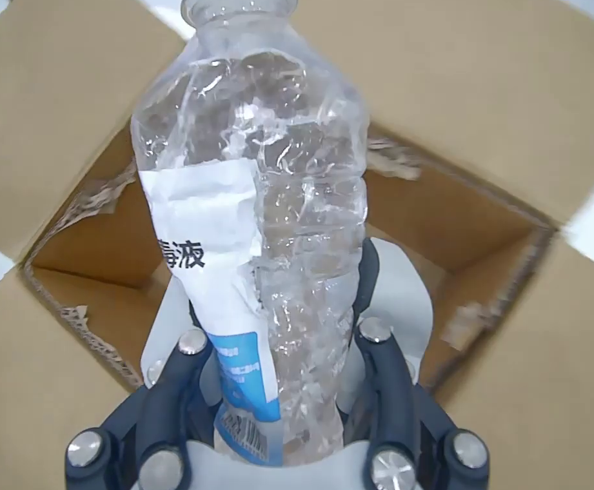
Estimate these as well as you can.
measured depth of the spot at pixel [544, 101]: 17.9 cm.
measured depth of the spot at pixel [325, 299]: 8.6 cm.
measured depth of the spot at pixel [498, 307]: 17.7 cm.
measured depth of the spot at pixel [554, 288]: 17.2 cm.
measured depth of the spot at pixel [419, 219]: 27.4 cm.
